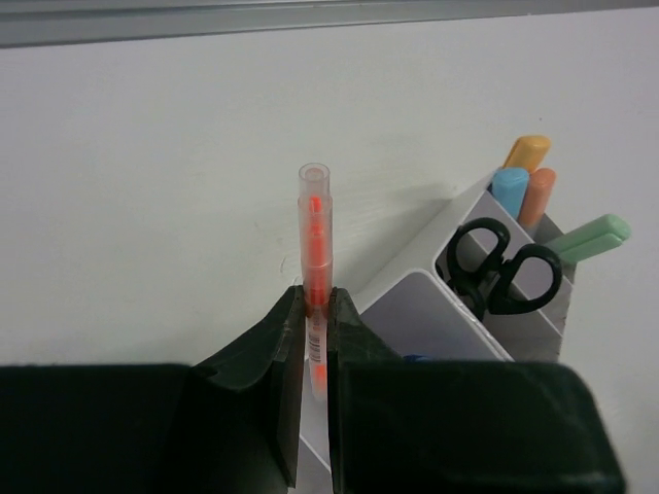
Camera-to-pixel (399, 318) range?
214 mm
I want the one farther from the camera, pixel (629, 191) or pixel (414, 204).
Pixel (629, 191)
From the camera, how far is pixel (434, 79)?
404 mm
Estimate the camera's range to pixel (298, 296).
133 mm
Let me know how far beyond pixel (487, 191) pixel (257, 136) sits along the viewing direction.
65 mm
How far does pixel (629, 191) sit from pixel (399, 318)?
381 mm
